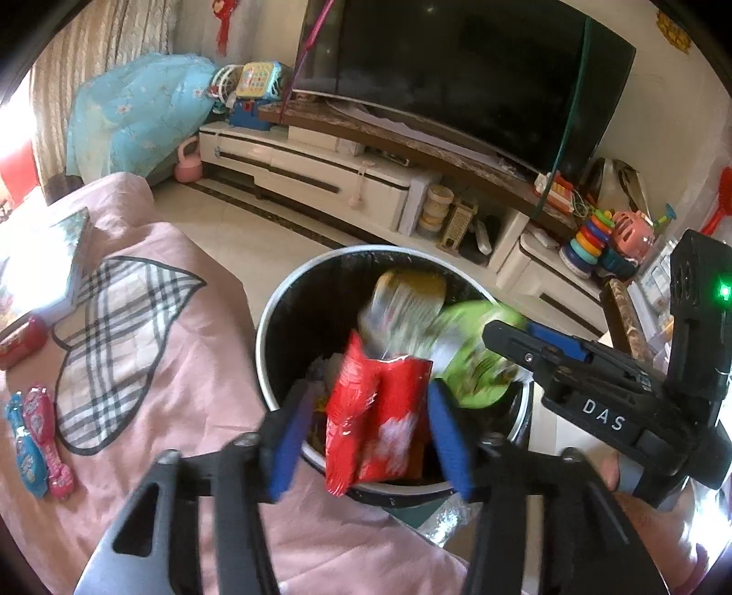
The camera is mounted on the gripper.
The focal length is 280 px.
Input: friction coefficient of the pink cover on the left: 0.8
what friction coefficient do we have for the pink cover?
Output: The pink cover's friction coefficient is given as 0.8.
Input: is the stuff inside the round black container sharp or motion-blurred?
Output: Some of it is motion-blurred, especially the pale item near the middle.
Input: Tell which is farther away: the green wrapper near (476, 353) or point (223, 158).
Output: point (223, 158)
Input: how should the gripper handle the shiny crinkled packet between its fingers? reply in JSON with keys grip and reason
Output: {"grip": "gentle but steady pinch", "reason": "it looks thin and flexible, so a hard squeeze could crush or tear it"}
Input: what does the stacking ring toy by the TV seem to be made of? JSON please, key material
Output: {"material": "plastic"}
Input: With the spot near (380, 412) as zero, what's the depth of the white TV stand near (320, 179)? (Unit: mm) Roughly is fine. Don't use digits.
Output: eight hundred thirty-four millimetres
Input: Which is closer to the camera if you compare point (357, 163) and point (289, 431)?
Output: point (289, 431)
